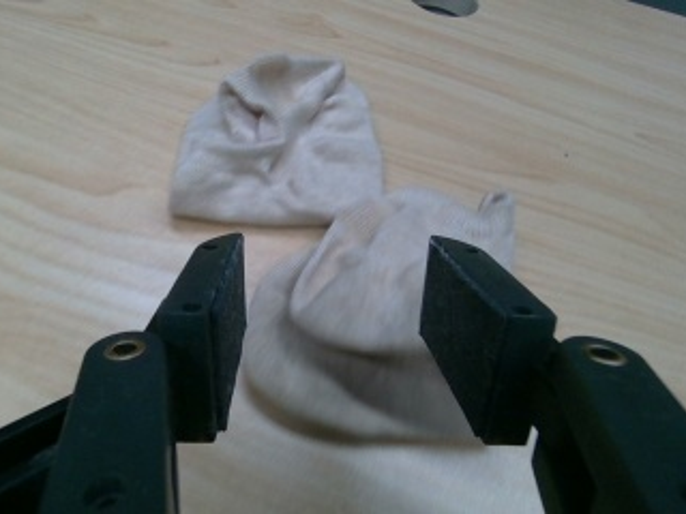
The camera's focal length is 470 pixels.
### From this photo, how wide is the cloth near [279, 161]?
0.083 metres or so.

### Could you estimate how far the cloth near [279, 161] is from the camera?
It's 0.187 metres away.

